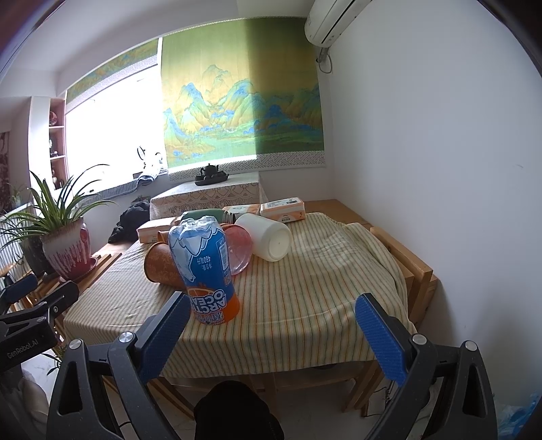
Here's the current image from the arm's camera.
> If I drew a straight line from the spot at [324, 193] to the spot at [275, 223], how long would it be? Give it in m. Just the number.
1.89
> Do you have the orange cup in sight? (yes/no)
yes
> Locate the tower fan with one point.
can't see any tower fan
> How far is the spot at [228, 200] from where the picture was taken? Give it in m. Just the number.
1.28
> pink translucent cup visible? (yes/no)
yes
